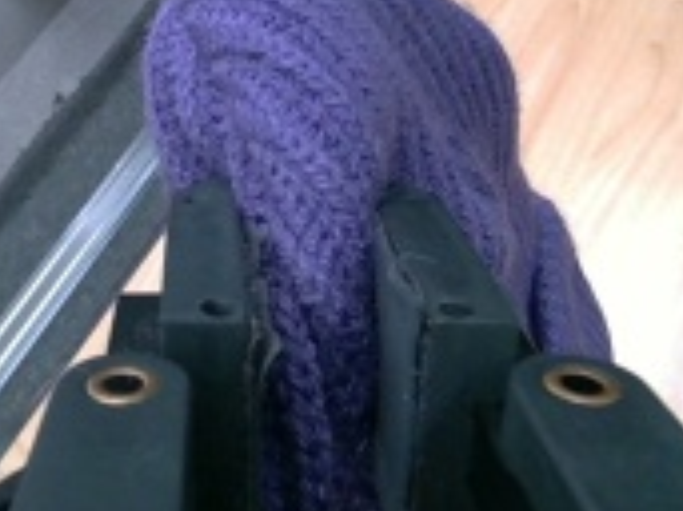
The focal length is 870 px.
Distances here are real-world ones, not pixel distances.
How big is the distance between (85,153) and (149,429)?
1546 mm

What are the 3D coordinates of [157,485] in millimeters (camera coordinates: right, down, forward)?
(-13, 16, 60)

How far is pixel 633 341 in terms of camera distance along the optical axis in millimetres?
489

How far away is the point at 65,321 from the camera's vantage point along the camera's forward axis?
4.410 ft

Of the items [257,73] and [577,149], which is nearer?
[257,73]

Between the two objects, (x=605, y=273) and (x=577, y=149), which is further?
(x=577, y=149)

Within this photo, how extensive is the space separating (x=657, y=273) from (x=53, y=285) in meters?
1.091

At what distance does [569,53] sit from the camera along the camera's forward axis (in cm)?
60.4

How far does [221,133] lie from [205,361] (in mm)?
36

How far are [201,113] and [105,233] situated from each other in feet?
4.492

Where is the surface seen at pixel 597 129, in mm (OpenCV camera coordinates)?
(156, -79, 565)

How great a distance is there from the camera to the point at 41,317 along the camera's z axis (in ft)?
4.442

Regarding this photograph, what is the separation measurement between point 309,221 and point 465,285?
0.019 m

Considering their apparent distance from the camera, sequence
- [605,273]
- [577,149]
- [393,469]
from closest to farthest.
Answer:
[393,469], [605,273], [577,149]

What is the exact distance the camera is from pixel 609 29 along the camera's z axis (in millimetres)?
606

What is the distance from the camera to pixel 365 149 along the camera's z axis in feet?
0.326

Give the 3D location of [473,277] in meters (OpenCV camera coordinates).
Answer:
(0.012, 0.002, 0.087)

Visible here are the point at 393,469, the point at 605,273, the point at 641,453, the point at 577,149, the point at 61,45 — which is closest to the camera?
the point at 641,453

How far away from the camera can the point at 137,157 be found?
1.496 m

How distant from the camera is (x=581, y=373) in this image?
0.250 feet

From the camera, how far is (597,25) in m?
0.610

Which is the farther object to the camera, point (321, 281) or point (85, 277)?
point (85, 277)

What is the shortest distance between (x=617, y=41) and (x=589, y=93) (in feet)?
0.156
